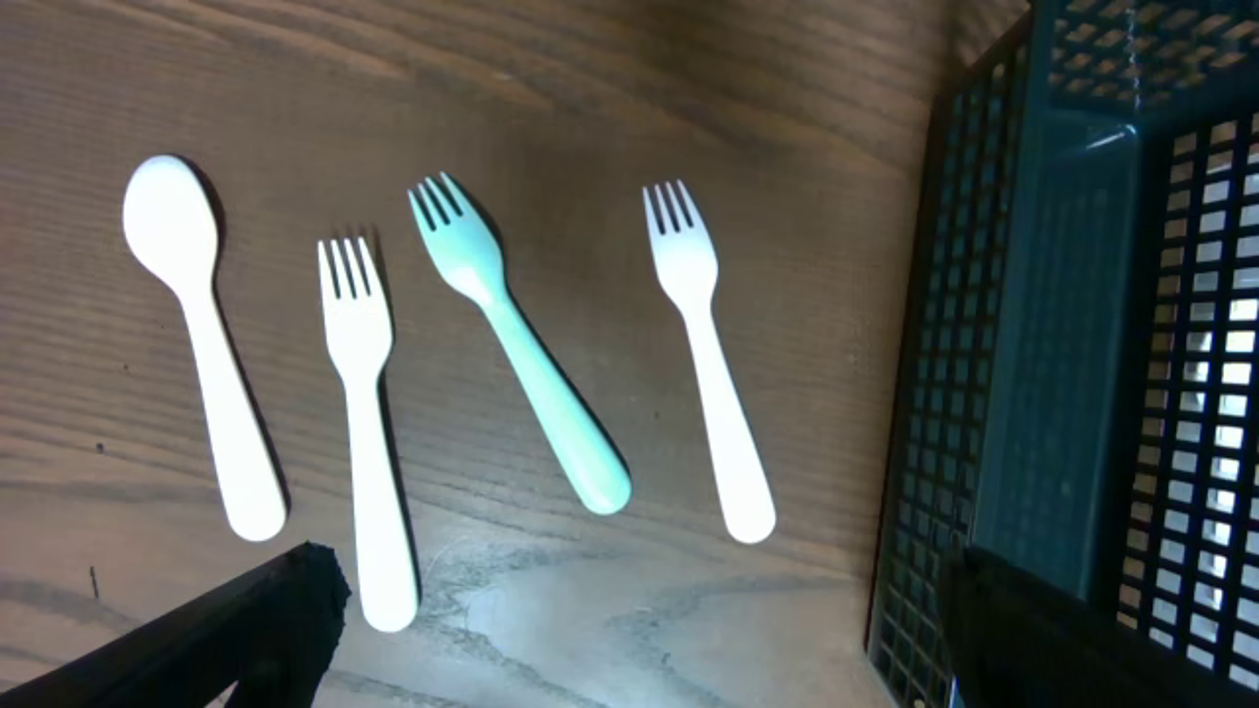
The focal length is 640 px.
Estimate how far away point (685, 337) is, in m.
0.277
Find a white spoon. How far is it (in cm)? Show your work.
Pixel: (168, 217)
Opposite edges: (145, 160), (278, 528)
Apparent size = sqrt((278 - 145)^2 + (528 - 160)^2) = 391 px
True size: about 15.8 cm
Distance = focal length * true size / apparent size = 640 * 15.8 / 391 = 25.9 cm
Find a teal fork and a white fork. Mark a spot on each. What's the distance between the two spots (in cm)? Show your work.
Teal fork: pixel (457, 235), depth: about 25.8 cm
White fork: pixel (357, 327), depth: about 26.1 cm
Difference across the image: about 5.6 cm
Depth difference = 26.1 - 25.8 = 0.3 cm
Distance = sqrt(difference across the image^2 + depth difference^2) = sqrt(5.6^2 + 0.3^2) = 5.6 cm
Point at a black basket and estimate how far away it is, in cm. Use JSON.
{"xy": [1073, 451], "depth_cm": 28.9}
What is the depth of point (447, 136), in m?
0.268
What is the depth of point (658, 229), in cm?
27.4
